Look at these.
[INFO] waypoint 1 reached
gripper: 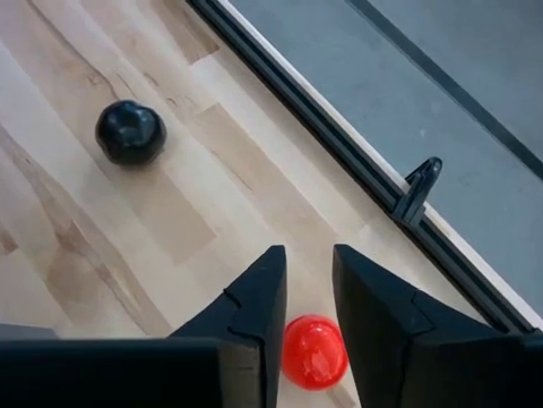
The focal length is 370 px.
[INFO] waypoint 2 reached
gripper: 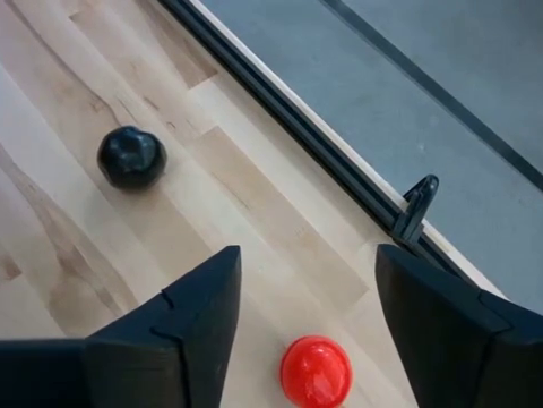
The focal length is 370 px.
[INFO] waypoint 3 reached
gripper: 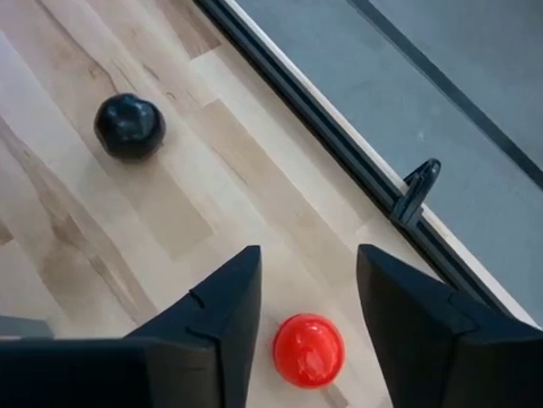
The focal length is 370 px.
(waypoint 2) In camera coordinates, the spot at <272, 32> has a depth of 160.6 cm.
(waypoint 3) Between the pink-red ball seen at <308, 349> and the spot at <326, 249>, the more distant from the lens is the spot at <326, 249>.
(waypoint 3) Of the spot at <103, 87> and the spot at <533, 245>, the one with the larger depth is the spot at <533, 245>.
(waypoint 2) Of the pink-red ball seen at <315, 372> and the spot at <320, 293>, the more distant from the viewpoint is the spot at <320, 293>.
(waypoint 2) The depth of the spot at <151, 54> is 41.6 cm.
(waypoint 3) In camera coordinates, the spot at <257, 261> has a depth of 9.6 cm.
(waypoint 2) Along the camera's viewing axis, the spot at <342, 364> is 27.4 cm out.
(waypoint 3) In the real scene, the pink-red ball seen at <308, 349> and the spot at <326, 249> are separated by 9.7 cm, point to point.
